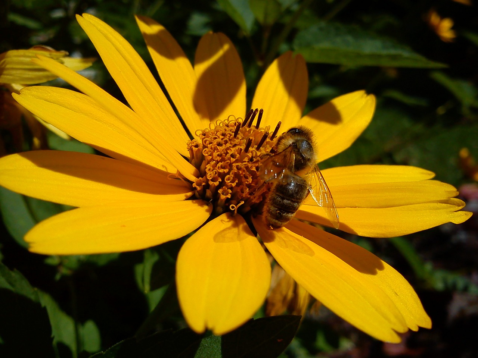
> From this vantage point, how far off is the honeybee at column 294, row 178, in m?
Somewhere near 0.083 m.
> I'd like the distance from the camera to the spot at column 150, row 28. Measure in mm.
The spot at column 150, row 28 sits about 89 mm away.
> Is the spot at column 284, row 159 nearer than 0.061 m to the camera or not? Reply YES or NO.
NO
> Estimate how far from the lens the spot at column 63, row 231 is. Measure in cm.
Depth: 6.6 cm.
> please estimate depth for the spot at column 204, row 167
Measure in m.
It's about 0.087 m away.
